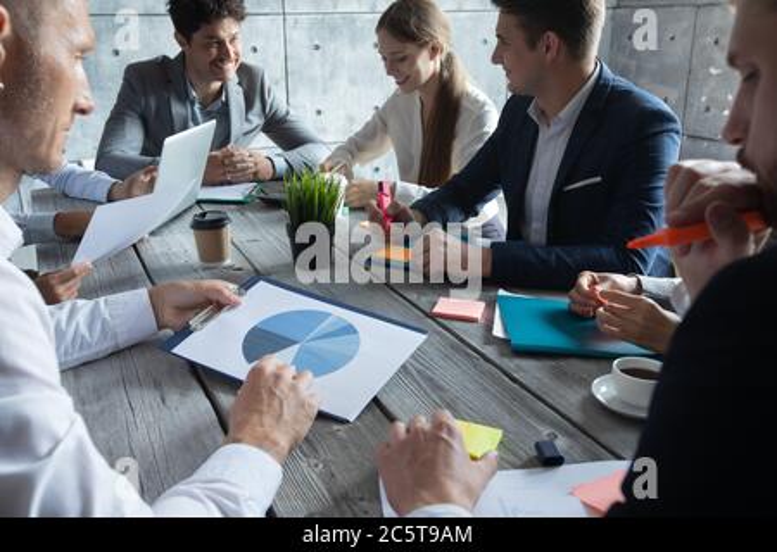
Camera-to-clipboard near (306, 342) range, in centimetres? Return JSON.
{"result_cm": 127}
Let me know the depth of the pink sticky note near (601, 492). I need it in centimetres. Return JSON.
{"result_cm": 101}
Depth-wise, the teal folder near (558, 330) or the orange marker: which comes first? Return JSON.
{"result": "orange marker"}
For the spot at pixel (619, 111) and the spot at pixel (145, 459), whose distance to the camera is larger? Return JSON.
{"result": "spot at pixel (619, 111)"}
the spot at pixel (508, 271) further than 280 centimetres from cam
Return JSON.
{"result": false}
